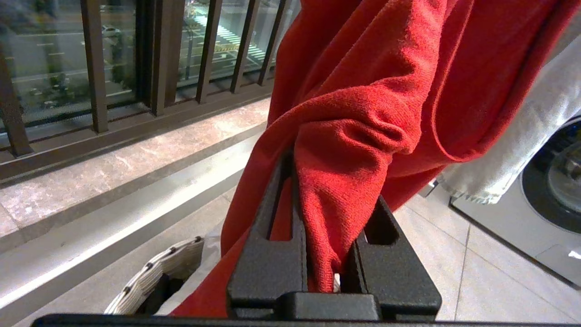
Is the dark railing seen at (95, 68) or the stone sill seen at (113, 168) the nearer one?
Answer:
The dark railing
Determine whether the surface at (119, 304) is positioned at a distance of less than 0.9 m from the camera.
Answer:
Yes
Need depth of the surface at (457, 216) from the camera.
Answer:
142 cm
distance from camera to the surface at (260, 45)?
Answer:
91 cm
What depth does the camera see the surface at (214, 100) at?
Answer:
80 cm
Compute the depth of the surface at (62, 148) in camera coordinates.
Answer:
54 cm
